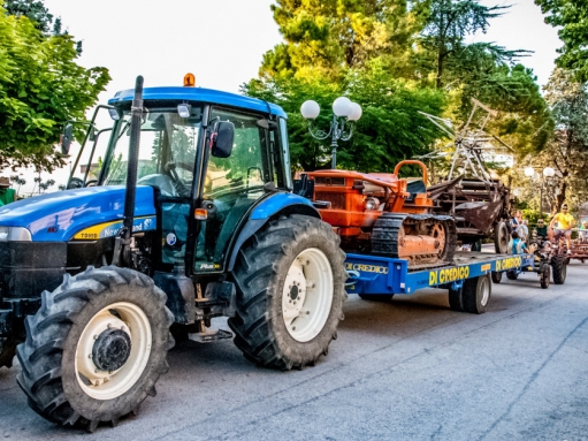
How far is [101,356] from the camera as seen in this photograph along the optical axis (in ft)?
14.7

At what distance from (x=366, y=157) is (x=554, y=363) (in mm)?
11757

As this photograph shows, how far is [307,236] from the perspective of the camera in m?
6.22

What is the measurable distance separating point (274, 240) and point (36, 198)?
2099mm

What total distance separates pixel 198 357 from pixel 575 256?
14.0 meters

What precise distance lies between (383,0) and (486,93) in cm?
604

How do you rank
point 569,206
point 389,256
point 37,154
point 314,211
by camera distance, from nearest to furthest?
point 314,211 → point 389,256 → point 37,154 → point 569,206

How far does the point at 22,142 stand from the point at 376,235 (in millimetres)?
9380

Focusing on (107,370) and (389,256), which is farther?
(389,256)

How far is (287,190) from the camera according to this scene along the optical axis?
6.71 m

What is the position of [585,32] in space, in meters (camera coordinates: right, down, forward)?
(4.52, -2.91, 9.64)

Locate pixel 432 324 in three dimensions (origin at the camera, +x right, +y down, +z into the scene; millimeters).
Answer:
(1984, 1485, 9079)

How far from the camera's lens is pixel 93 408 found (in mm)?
4369

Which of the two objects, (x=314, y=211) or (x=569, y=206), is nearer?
(x=314, y=211)

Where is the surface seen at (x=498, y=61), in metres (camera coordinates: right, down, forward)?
(8.95, -6.94, 27.25)

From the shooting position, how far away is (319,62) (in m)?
24.0

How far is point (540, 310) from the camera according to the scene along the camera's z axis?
35.6 ft

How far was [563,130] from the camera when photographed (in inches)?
1517

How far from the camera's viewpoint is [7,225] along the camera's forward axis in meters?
4.68

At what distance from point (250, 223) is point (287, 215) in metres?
0.69

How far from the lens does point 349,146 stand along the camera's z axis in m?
18.4

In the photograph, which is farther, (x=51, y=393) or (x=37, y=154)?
(x=37, y=154)

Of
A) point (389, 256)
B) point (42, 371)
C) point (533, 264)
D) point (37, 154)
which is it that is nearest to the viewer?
point (42, 371)
